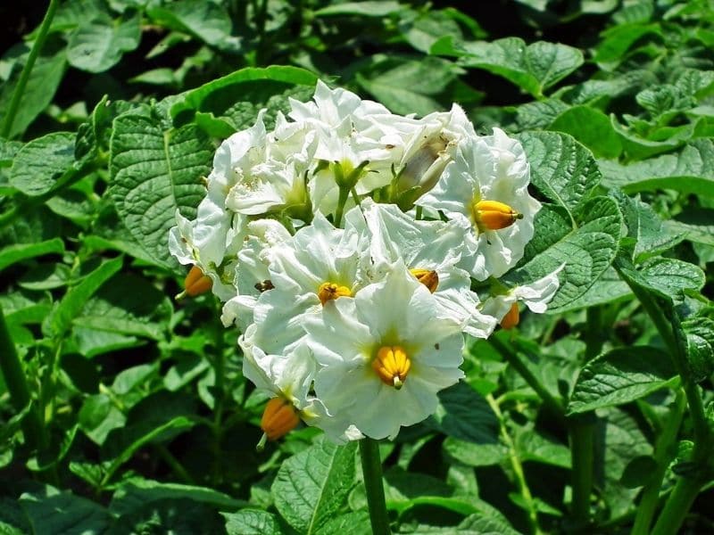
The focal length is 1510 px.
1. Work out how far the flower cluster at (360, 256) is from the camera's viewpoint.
About 28cm.
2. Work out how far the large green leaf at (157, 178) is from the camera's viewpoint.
About 34cm.
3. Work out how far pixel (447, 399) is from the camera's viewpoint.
About 40cm.
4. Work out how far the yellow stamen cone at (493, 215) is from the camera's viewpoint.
About 29cm.
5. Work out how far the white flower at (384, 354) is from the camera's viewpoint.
About 27cm.
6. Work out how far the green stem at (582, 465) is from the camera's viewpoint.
About 41cm.
